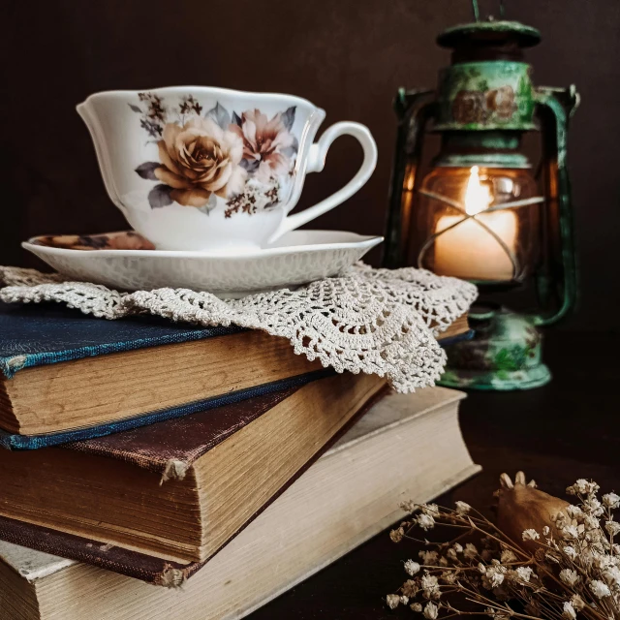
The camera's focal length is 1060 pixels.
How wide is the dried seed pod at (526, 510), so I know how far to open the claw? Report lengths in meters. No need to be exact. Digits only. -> 0.02
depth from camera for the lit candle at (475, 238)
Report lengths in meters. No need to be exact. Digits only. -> 0.61
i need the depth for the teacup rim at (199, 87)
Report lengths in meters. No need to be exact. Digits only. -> 0.43
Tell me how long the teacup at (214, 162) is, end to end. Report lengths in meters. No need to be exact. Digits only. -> 0.12
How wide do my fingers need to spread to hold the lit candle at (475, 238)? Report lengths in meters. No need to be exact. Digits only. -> 0.05
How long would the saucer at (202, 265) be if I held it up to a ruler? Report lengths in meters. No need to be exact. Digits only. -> 0.14
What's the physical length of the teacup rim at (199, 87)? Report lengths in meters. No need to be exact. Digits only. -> 0.10
